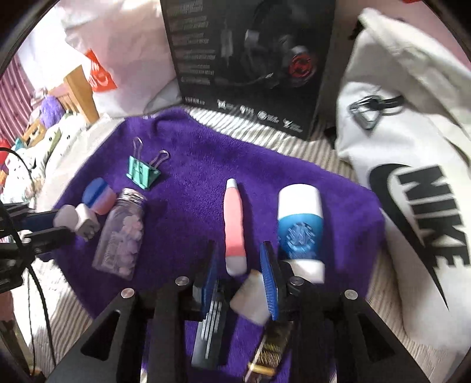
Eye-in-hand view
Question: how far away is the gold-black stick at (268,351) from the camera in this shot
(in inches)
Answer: 3.8in.

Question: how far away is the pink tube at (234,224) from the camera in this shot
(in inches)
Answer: 5.8in.

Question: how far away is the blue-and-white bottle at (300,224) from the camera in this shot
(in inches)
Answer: 4.7in.

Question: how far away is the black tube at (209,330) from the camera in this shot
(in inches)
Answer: 4.2in.

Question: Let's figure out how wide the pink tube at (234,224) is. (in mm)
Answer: 16mm.

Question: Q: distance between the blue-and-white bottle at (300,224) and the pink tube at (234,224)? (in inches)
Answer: 2.1in.

